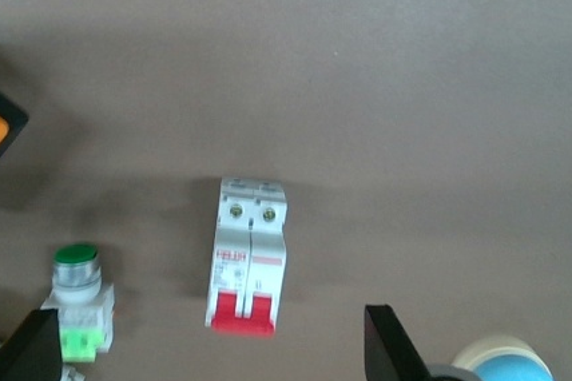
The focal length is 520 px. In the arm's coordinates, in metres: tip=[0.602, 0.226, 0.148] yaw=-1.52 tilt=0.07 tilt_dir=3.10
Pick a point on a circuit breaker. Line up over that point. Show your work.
Circuit breaker: pixel (247, 256)
Spot straight below the gripper: (225, 200)
Offset right in the image ≈ 0.012 m
Offset up in the image ≈ -0.021 m
Image right, in the arm's axes = (cos(yaw), sin(yaw)) = (cos(-1.52), sin(-1.52)) = (0.051, -0.999)
Image up, in the arm's axes = (-sin(yaw), cos(yaw)) = (0.999, 0.051)
Move = offset right × image right + offset up × image up = 0.012 × (0.051, -0.999) + (-0.021) × (0.999, 0.051) = (-0.020, -0.013) m
Target = tip + move = (0.602, 0.226) + (-0.020, -0.013) = (0.582, 0.213) m
Distance to move = √((-0.020)² + (-0.013)²) = 0.024 m
Lined up already (within 0.02 m)? 0.024 ≥ 0.02, so no
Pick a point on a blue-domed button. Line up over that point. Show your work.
Blue-domed button: pixel (504, 373)
Spot straight below the gripper: (225, 200)
Offset right in the image ≈ 0.171 m
Offset up in the image ≈ -0.122 m
Image right, in the arm's axes = (cos(yaw), sin(yaw)) = (cos(-1.52), sin(-1.52)) = (0.051, -0.999)
Image up, in the arm's axes = (-sin(yaw), cos(yaw)) = (0.999, 0.051)
Move = offset right × image right + offset up × image up = 0.171 × (0.051, -0.999) + (-0.122) × (0.999, 0.051) = (-0.113, -0.177) m
Target = tip + move = (0.602, 0.226) + (-0.113, -0.177) = (0.489, 0.049) m
Distance to move = √((-0.113)² + (-0.177)²) = 0.210 m
Lined up already (within 0.02 m)? 0.210 ≥ 0.02, so no
